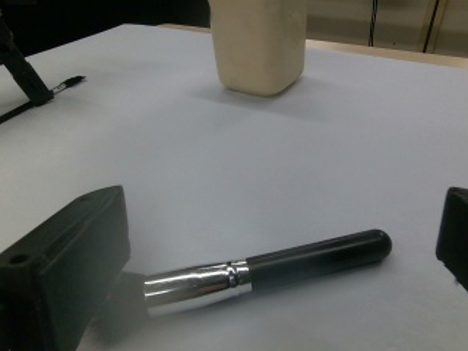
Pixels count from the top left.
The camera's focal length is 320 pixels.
Input: Roughly how long would you say the brush handle at (281, 266) is?
Output: approx. 76 mm
Input: With the gripper opened to 40 mm, will the brush handle at (281, 266) fit between the fingers? Write 1 for yes and 0 for no.
Output: 1
Input: depth from camera for the brush handle at (281, 266)
Output: approx. 162 mm
